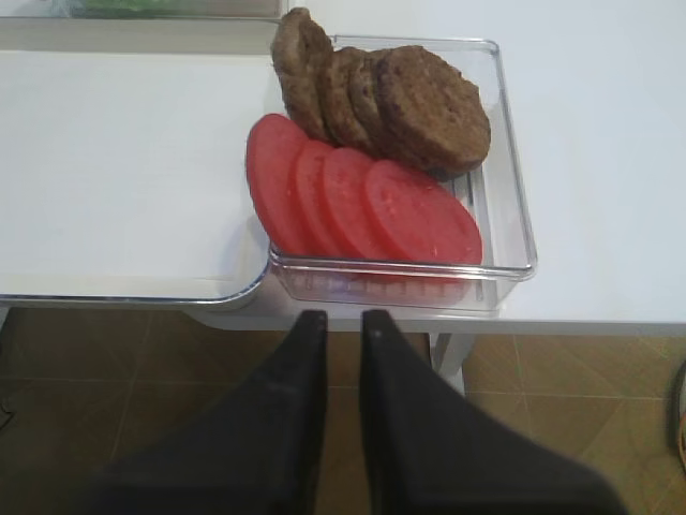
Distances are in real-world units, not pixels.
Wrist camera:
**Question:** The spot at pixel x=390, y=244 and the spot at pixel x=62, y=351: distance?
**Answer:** Around 108.9 centimetres.

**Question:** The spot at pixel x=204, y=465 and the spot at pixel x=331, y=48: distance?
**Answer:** Around 32.0 centimetres.

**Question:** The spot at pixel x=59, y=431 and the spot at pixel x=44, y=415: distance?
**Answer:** Around 5.0 centimetres.

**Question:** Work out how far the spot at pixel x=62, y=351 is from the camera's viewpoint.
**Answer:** Around 112.9 centimetres.

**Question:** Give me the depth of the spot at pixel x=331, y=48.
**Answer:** Around 34.0 centimetres.

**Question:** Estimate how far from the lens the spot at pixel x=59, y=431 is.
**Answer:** Around 104.2 centimetres.

